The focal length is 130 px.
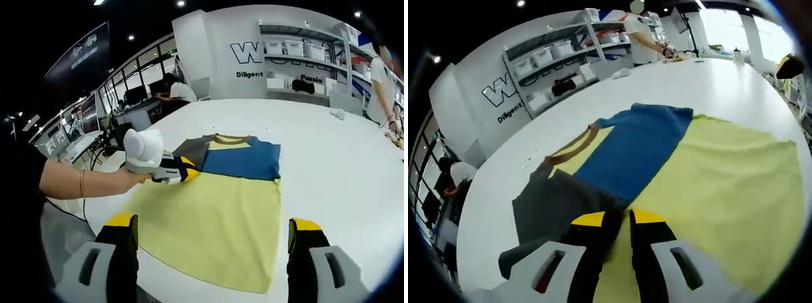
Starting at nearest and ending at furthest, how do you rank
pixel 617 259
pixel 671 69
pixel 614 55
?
pixel 617 259 < pixel 671 69 < pixel 614 55

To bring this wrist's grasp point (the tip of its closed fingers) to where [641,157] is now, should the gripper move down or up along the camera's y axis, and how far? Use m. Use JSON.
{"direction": "up", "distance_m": 0.043}

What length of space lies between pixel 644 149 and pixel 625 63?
1416 mm

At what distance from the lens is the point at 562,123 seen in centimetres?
41.1

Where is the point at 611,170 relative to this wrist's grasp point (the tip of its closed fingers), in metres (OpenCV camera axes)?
(0.000, -0.026, 0.047)

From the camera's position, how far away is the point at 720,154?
128 mm

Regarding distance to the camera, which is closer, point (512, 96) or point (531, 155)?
point (531, 155)

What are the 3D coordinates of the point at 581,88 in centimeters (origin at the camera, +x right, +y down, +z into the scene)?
(-56.2, -113.8, 219.3)

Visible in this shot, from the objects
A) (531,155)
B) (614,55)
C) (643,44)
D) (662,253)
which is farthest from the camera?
(614,55)

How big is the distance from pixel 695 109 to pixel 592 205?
0.838 feet

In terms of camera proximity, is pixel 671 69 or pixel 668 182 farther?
pixel 671 69

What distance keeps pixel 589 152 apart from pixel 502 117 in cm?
241.9

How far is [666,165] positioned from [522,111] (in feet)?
8.223

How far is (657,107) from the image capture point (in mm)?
244

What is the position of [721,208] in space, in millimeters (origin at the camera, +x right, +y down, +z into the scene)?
(101, 53, 85)

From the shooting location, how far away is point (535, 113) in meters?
1.578

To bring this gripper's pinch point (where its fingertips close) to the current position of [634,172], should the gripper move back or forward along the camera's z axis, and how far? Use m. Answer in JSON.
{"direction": "forward", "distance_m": 0.032}

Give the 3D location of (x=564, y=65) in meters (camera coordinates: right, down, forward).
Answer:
(-0.952, -1.707, 2.130)

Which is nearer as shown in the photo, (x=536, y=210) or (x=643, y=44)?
(x=536, y=210)

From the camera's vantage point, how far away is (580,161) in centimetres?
20.8

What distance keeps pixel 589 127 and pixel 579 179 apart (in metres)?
0.162

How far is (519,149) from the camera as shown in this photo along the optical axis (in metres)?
0.403

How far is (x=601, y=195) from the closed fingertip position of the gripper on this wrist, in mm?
13

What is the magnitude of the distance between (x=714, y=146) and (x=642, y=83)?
0.456 m

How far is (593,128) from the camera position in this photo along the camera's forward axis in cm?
28.1

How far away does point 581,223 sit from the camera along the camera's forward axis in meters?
0.084

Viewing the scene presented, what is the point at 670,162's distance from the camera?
0.151 meters
